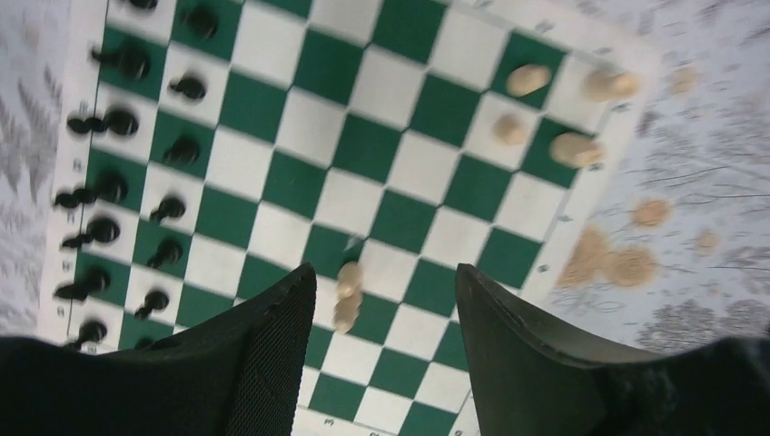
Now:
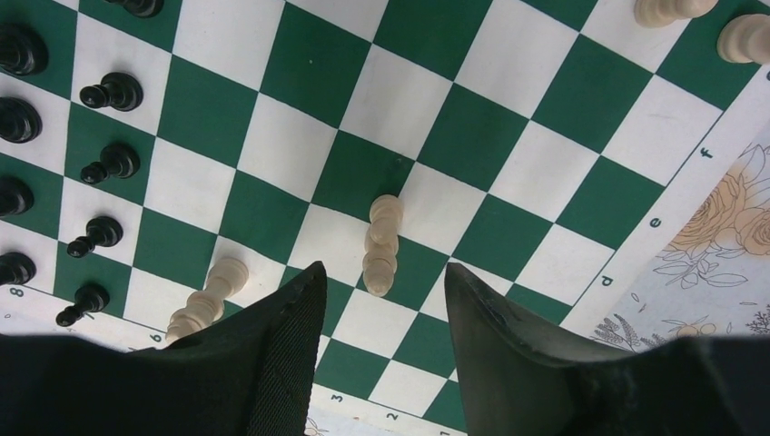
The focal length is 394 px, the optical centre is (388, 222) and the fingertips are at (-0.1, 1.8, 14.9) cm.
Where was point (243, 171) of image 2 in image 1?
[251, 252]
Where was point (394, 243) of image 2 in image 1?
[357, 295]
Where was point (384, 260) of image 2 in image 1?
[347, 308]
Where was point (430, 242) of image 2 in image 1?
[384, 294]
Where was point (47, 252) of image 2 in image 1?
[115, 320]
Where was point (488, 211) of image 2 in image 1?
[422, 269]
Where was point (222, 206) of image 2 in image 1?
[237, 277]
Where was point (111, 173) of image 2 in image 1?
[164, 260]
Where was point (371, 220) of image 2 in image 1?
[339, 279]
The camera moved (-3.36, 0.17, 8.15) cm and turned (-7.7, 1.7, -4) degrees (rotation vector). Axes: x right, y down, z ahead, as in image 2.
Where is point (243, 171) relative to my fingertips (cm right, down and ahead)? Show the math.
In image 1: (251, 252)
Lens distortion: small
Corrected for the turn = (251, 252) rotated by (7.7, -1.7, 4) degrees = (238, 189)
Parallax in y = 189 - 171 = 18 px
Pixels from centre = 189 - 222 = -33 px
Depth = (focal length * move down - pixels from centre * move ahead) / parallax = (394 * 0.17 - (-33) * 8.15) / 18 = (66.98 - (-268.95)) / 18 = 335.93 / 18 = 18.7 cm
Right of the camera = (x - centre x) * depth / focal length = (243 - 388) * 18.7 / 394 = -6.9 cm
Down from the camera = (y - centre y) * depth / focal length = (171 - 222) * 18.7 / 394 = -2.4 cm
From the fingertips = (right, down, depth) - fingertips = (-6.9, -2.4, 18.7) - (-0.1, 1.8, 14.9) = (-6.8, -4.2, 3.8) cm
Is that point where the fingertips would close? no
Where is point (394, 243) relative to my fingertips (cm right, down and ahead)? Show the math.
In image 1: (357, 295)
Lens distortion: small
Corrected for the turn = (357, 295) rotated by (7.7, -1.7, 4) degrees = (343, 239)
Parallax in x = 343 - 394 = -51 px
Pixels from centre = 343 - 388 = -45 px
Depth = (focal length * move right - pixels from centre * move ahead) / parallax = (394 * (-3.36) - (-45) * 8.15) / (-51) = (-1323.84 - (-366.75)) / (-51) = -957.09 / (-51) = 18.8 cm
Right of the camera = (x - centre x) * depth / focal length = (394 - 388) * 18.8 / 394 = 0.3 cm
Down from the camera = (y - centre y) * depth / focal length = (243 - 222) * 18.8 / 394 = 1.0 cm
From the fingertips = (right, down, depth) - fingertips = (0.3, 1.0, 18.8) - (-0.1, 1.8, 14.9) = (0.4, -0.8, 3.9) cm
Is that point where the fingertips would close? no
